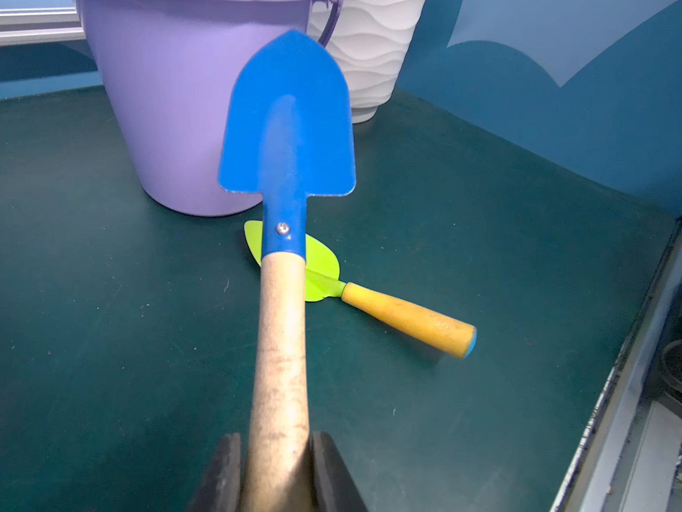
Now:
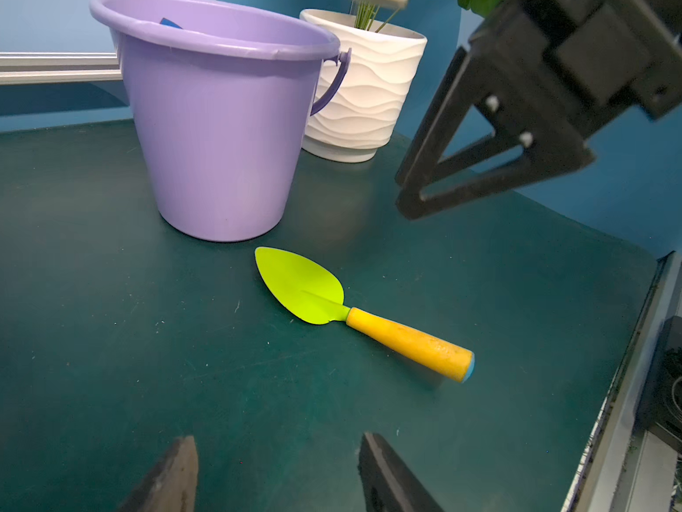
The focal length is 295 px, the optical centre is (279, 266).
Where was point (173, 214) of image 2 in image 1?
[156, 188]
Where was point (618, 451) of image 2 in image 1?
[623, 422]
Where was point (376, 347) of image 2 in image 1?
[373, 323]
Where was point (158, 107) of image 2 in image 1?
[125, 66]
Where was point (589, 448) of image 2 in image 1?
[593, 420]
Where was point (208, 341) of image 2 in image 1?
[197, 324]
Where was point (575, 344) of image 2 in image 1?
[583, 312]
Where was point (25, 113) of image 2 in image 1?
out of view
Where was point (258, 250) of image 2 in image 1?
[248, 224]
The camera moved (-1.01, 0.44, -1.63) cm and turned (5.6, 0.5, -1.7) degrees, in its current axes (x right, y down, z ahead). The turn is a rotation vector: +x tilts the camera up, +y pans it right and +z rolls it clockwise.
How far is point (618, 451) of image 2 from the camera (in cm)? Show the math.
In image 1: (623, 422)
Lens distortion: small, but non-square pixels can throw off triangulation
Depth ≈ 22.4 cm
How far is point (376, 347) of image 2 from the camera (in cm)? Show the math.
In image 1: (373, 323)
Lens distortion: small
Without the rotation = (373, 323) rotated by (-5.6, -0.5, 1.7) degrees = (370, 356)
Parallax in y = 356 − 347 = 9 px, too small to triangulate
Depth ≈ 25.3 cm
